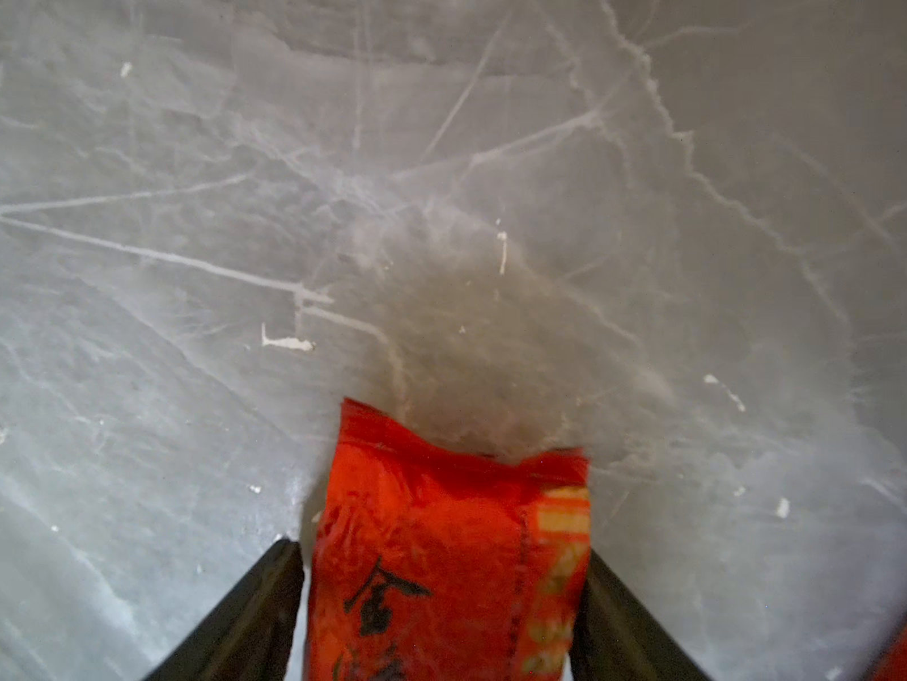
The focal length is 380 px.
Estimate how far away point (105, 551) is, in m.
0.105
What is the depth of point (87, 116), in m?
0.092
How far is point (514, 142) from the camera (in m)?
0.087
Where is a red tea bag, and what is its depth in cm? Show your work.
Location: (446, 566)
Endpoints: (316, 537), (581, 594)
Size in the image = sqrt((581 - 316)**2 + (594 - 537)**2) = 271 px
Physical size ~ 5.4 cm
Depth = focal length * physical size / size in the image = 380 * 5.4 / 271 = 7.6 cm
